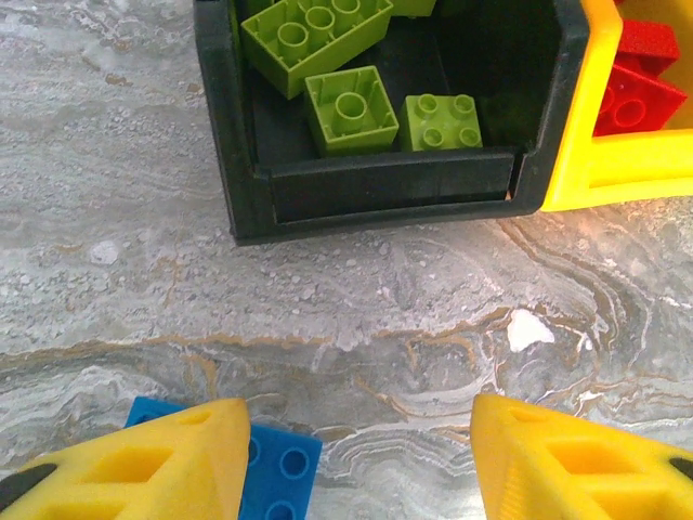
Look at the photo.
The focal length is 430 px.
1. I'm wondering how far the black bin at (379, 190) is from the spot at (328, 101). [cm] A rough figure will do. Digits only.
6
2. Not the pixel distance, the real one: how far is the blue lego at (279, 468) from the spot at (197, 457)? [cm] A rough figure will do. Digits only.
8
3. At what distance from the camera does the black bin at (379, 190) appear? [cm] A rough figure will do. Digits only.
15
4. Tell me the distance between the camera and the blue lego at (279, 468). [cm] A rough figure will do. Digits only.
14
